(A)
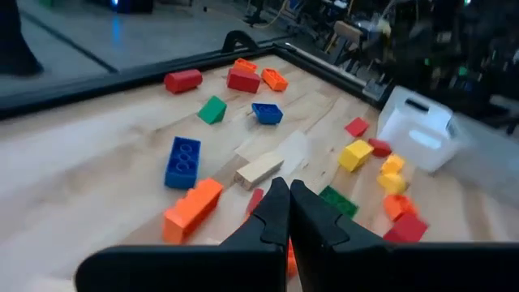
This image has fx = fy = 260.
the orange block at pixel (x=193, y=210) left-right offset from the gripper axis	Left by 7.1 centimetres
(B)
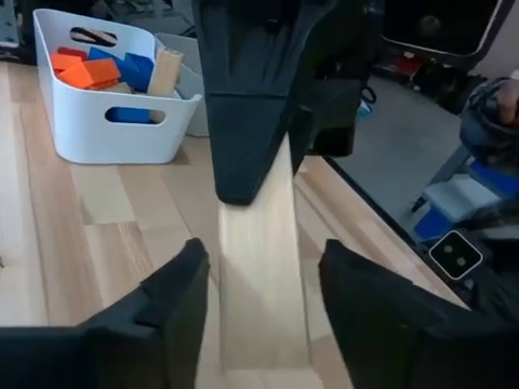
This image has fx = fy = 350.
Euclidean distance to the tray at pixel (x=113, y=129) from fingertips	25.8 centimetres
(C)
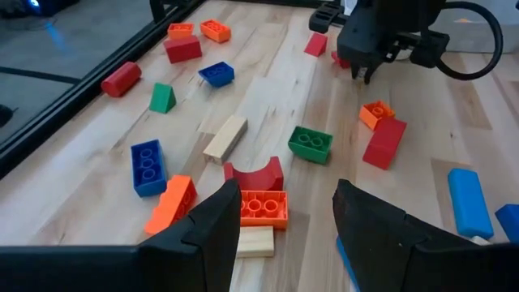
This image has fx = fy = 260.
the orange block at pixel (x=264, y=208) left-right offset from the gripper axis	Left by 0.9 centimetres
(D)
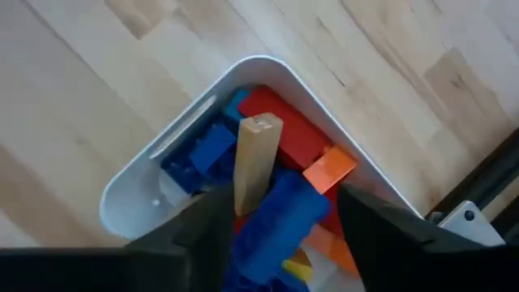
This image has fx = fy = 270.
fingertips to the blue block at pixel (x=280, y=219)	5.5 centimetres
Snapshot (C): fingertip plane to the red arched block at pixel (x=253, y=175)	17.2 centimetres
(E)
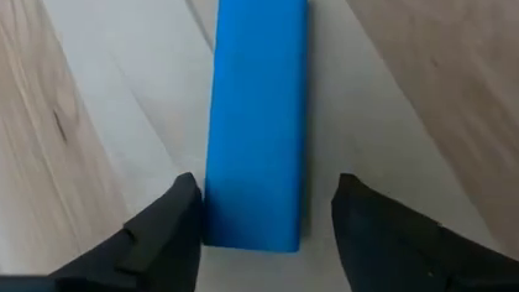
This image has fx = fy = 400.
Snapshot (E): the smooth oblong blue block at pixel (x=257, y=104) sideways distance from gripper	Left by 0.3 centimetres
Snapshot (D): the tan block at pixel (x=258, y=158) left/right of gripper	Left
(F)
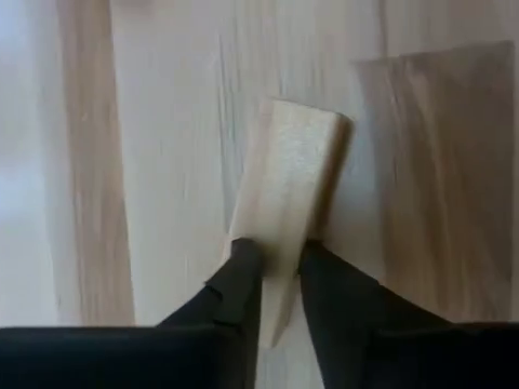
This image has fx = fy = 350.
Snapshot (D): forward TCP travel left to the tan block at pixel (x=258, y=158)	4.7 centimetres
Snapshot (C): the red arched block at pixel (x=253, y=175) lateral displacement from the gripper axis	Left by 2.0 centimetres
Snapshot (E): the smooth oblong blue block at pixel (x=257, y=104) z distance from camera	10.4 centimetres
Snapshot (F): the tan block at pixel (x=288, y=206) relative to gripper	Right by 0.2 centimetres; up by 2.0 centimetres; back by 0.5 centimetres
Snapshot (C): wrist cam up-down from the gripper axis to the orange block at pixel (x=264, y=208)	Down by 8.7 centimetres
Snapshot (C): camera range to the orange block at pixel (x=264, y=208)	25.7 centimetres
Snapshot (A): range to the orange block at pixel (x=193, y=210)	23.3 centimetres
